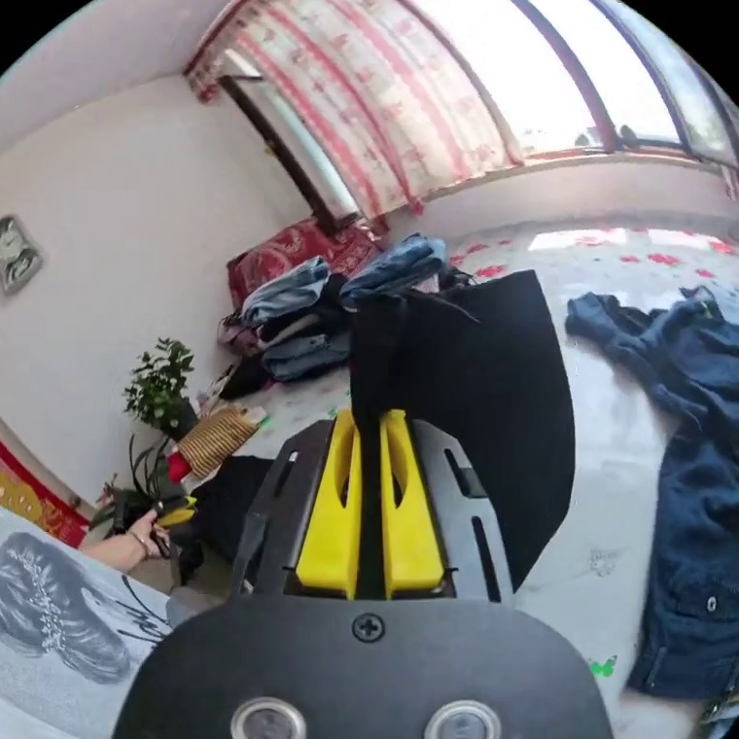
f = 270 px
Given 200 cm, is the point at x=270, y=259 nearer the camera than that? yes
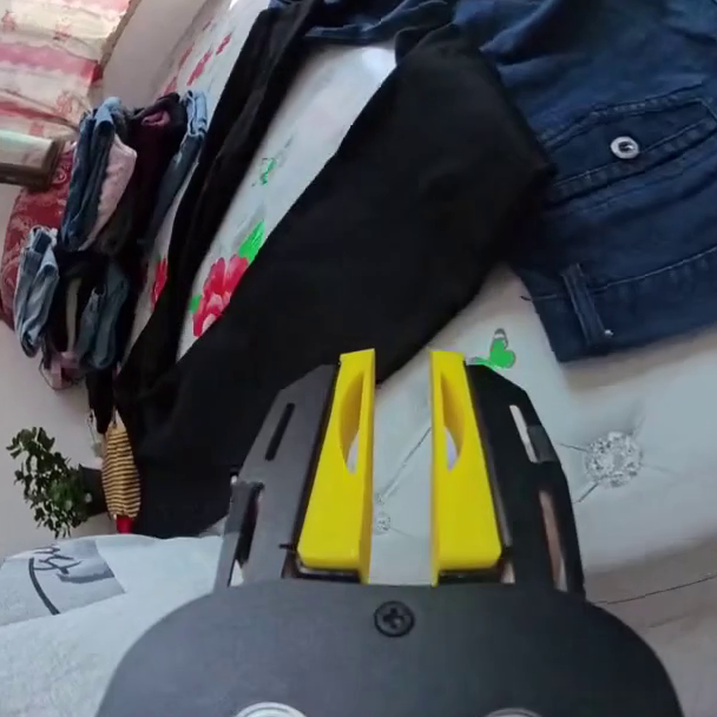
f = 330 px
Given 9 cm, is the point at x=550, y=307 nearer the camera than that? no
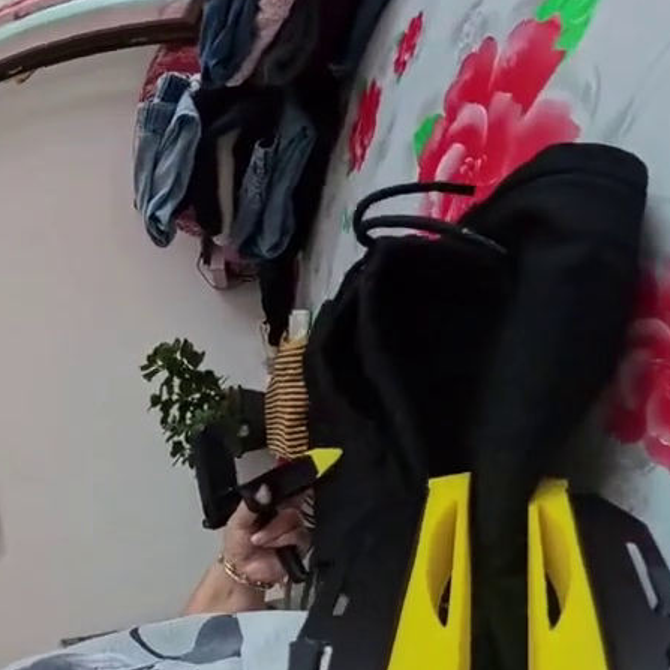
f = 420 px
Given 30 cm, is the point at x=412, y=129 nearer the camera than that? no
